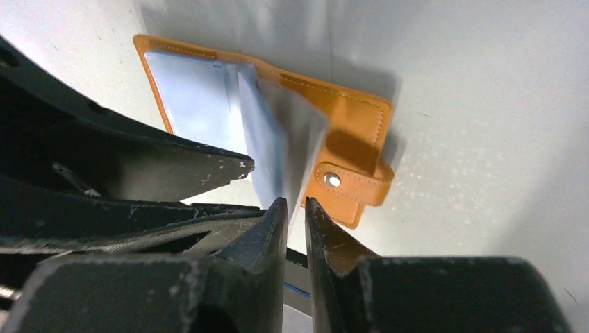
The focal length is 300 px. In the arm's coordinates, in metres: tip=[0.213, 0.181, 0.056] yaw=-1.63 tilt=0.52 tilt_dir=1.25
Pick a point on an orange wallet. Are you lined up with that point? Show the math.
Orange wallet: at (349, 185)
Going straight down, the gripper lands at: (324, 162)
Offset right in the picture ≈ 0.016 m
Offset up in the picture ≈ -0.011 m
Picture right, in the arm's axes = (cos(yaw), sin(yaw)) = (cos(-1.63), sin(-1.63)) = (-0.059, -0.998)
Picture up, in the arm's axes = (-sin(yaw), cos(yaw)) = (0.998, -0.059)
Move = offset right × picture right + offset up × picture up = 0.016 × (-0.059, -0.998) + (-0.011) × (0.998, -0.059) = (-0.012, -0.015) m
Goal = tip + move = (0.213, 0.181) + (-0.012, -0.015) = (0.201, 0.166) m
Length of the move = √((-0.012)² + (-0.015)²) = 0.019 m
Lined up (within 0.02 m)? 0.019 < 0.02, so yes
